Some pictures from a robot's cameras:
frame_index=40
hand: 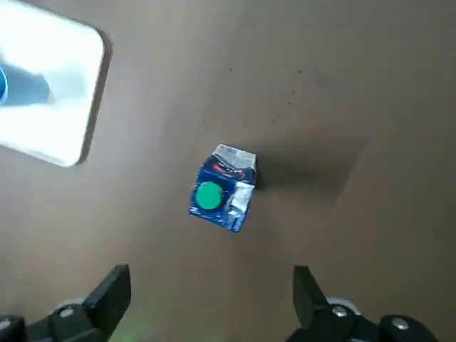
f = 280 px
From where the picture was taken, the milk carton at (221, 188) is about 34.2 cm away.
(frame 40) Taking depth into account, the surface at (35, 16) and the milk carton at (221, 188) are 48.2 cm apart.
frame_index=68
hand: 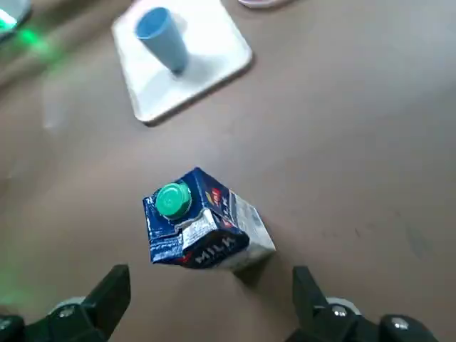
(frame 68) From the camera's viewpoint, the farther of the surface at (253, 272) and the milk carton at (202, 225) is the surface at (253, 272).
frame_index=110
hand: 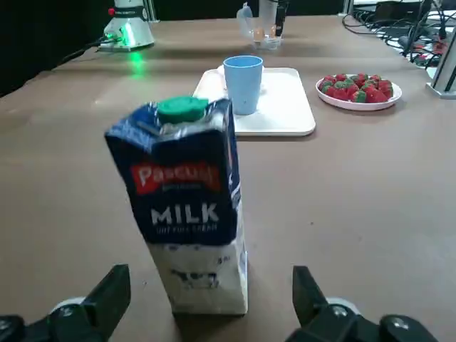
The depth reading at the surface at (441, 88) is 62.7 cm.
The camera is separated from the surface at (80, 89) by 77.8 cm.
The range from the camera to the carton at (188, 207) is 17.4 cm.
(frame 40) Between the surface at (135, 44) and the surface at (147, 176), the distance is 24.6 cm.
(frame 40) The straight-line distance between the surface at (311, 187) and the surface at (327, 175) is 3.7 cm.
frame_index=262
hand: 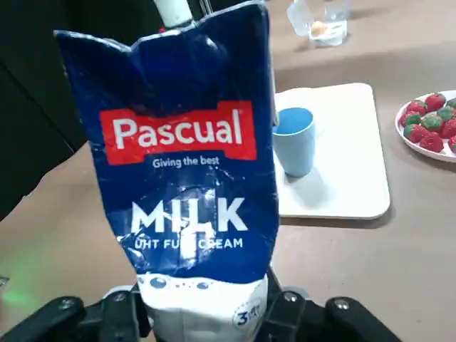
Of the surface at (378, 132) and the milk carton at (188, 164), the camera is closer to the milk carton at (188, 164).
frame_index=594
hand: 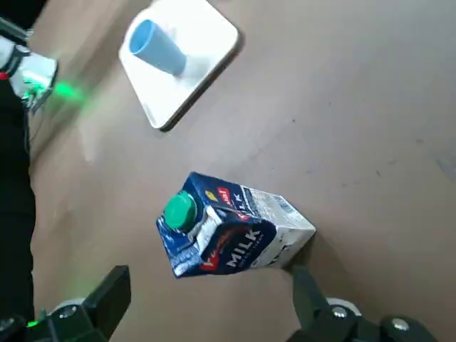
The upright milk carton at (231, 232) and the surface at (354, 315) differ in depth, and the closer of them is the surface at (354, 315).
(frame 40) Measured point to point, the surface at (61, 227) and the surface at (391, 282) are 69.0 cm apart.
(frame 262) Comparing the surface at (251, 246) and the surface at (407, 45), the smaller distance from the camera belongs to the surface at (251, 246).
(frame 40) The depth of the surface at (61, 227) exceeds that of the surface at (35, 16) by 8.9 cm.
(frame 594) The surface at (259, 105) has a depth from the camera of 46.5 cm.
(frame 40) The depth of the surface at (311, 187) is 52.1 cm.
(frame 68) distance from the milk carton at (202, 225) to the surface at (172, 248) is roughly 3.4 cm
